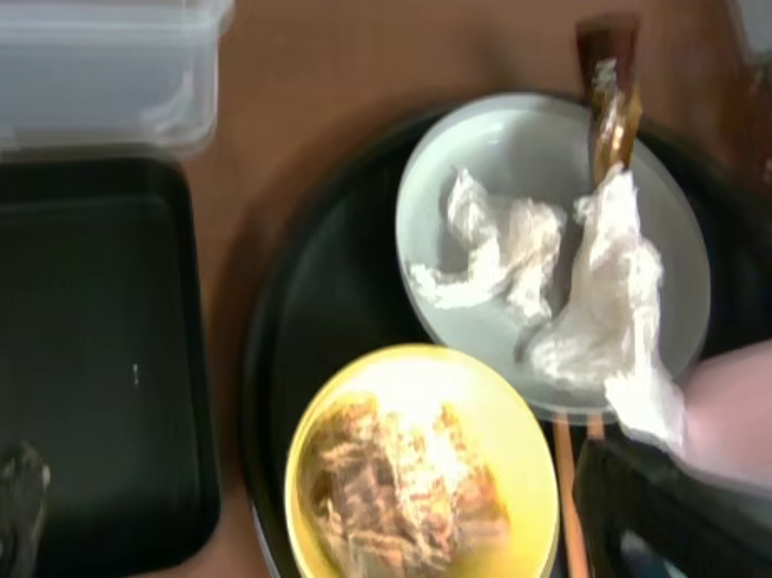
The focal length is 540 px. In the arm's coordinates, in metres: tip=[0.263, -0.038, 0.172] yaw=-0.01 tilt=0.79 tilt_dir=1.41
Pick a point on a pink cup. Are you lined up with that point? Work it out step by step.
Pink cup: at (769, 391)
Where the gripper would land if lowered vertically: (255, 463)
Error right in the picture ≈ 0.218 m
Error up in the picture ≈ 0.031 m
Picture right, in the arm's axes = (cos(yaw), sin(yaw)) = (cos(-0.01), sin(-0.01)) = (1.000, -0.010)
Picture up, in the arm's axes = (-sin(yaw), cos(yaw)) = (0.010, 1.000)
Move = error right × picture right + error up × picture up = 0.218 × (1.000, -0.010) + 0.031 × (0.010, 1.000) = (0.218, 0.029) m
Goal = tip + move = (0.263, -0.038) + (0.218, 0.029) = (0.481, -0.009) m
Length of the move = √(0.218² + 0.029²) = 0.220 m
Lined up (within 0.02 m)? 0.220 ≥ 0.02, so no
